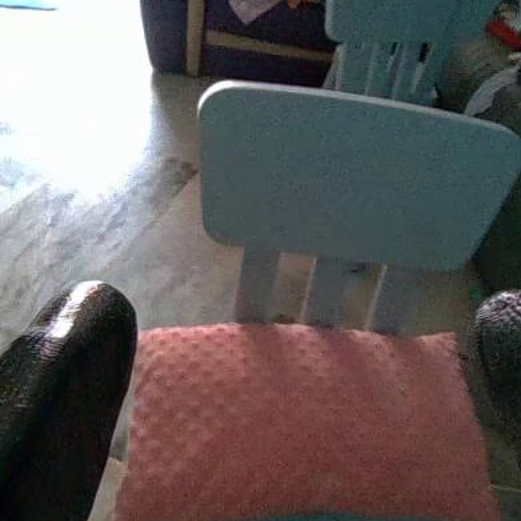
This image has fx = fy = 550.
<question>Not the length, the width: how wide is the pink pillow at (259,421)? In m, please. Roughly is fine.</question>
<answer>About 0.22 m.</answer>
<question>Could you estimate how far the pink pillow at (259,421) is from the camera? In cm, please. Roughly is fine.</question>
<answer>About 58 cm.</answer>
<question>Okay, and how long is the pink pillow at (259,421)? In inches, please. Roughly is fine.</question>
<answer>About 16 in.</answer>
